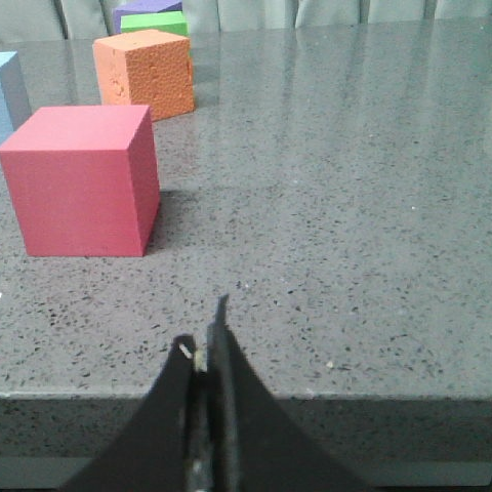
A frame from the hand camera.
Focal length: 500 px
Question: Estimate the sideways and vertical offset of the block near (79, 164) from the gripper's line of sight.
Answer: 5.8 centimeters to the left and 1.9 centimeters up, then it's aligned.

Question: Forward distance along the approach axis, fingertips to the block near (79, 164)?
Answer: Estimated 13.2 centimeters.

